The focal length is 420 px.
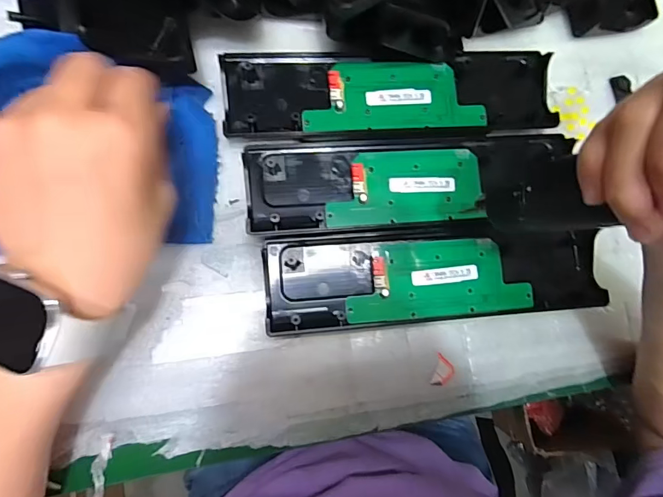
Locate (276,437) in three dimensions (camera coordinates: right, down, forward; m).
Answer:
(-0.037, 0.131, 0.293)

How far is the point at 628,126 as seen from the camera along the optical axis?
13.7 centimetres

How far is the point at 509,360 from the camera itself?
309 millimetres

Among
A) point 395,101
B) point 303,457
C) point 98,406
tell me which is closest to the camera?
point 98,406

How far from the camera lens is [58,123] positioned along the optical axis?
18.1 centimetres

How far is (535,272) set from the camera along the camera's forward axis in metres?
0.306

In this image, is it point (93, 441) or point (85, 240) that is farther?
point (93, 441)

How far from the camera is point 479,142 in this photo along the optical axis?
32.3cm

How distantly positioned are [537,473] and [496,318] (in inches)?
37.58

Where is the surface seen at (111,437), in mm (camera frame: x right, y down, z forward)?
(-146, 126, 289)

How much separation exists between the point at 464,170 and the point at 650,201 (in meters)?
0.182

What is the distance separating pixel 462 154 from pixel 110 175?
0.772ft

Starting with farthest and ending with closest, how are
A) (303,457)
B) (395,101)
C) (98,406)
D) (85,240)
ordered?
(303,457)
(395,101)
(98,406)
(85,240)

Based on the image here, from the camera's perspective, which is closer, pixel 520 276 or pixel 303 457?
pixel 520 276

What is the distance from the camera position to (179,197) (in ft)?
0.984

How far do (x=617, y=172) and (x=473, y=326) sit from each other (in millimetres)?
187

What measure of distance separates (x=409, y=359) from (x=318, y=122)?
184 millimetres

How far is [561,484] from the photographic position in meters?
0.900

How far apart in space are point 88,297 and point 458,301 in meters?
0.226

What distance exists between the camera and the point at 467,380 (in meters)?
0.306

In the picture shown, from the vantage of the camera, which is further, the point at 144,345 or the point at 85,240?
the point at 144,345

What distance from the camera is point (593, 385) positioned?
309 mm

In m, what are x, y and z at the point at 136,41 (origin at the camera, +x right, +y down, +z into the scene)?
(-0.119, -0.128, 0.276)
